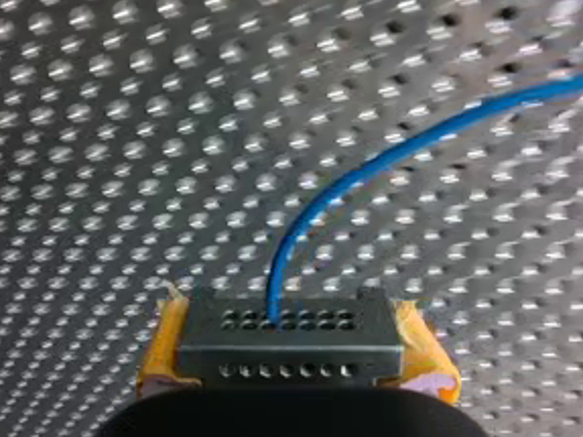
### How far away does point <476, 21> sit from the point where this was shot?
0.218 metres

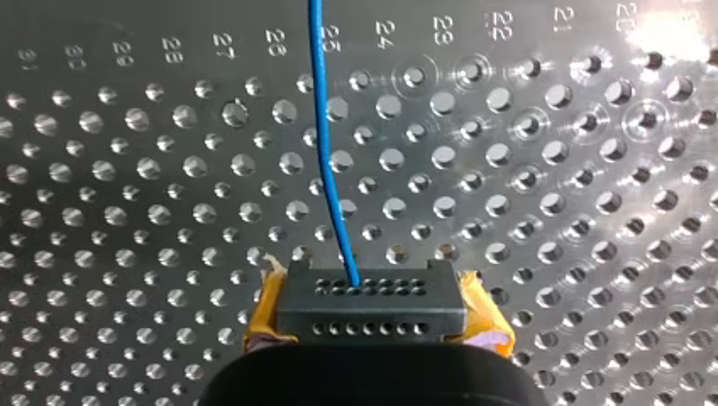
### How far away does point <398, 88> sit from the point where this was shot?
0.186 metres

